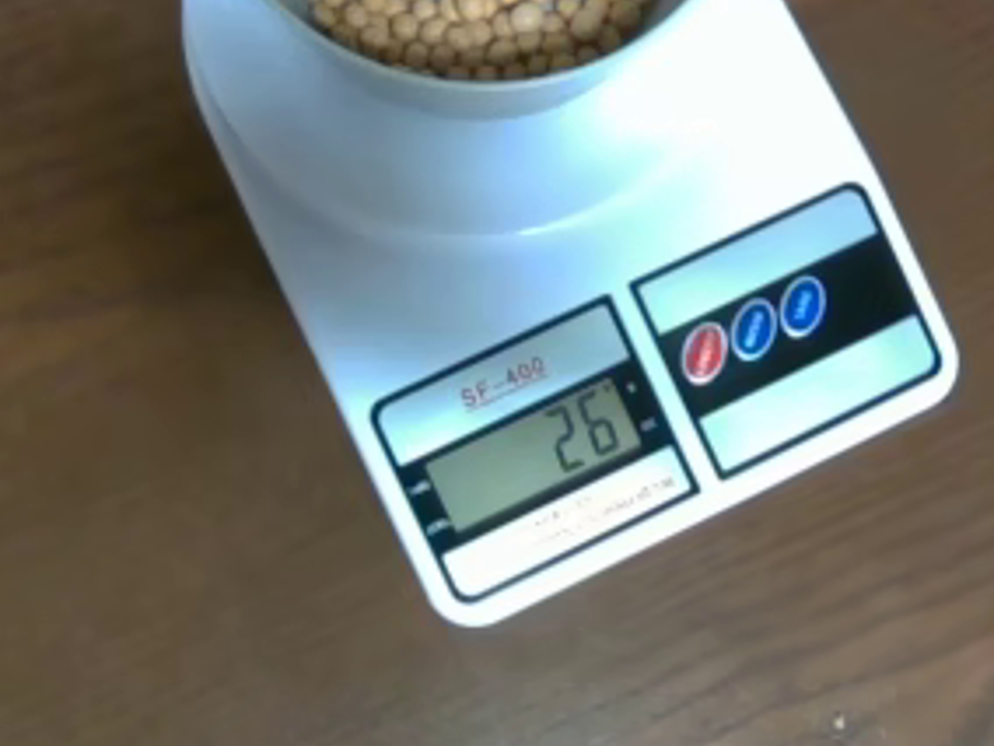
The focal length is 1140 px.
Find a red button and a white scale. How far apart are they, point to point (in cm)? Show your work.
Red button: at (708, 344), depth ≈ 29.3 cm
White scale: at (617, 348), depth ≈ 29.0 cm
Gap across the image ≈ 2.4 cm
Depth gap = 29.3 − 29.0 = 0.3 cm
Straight-line distance = √(gap across the image² + depth gap²) = √(2.4² + 0.3²) = 2.4 cm
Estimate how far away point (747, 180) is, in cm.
29.6
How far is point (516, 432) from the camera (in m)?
0.287
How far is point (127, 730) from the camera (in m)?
0.291
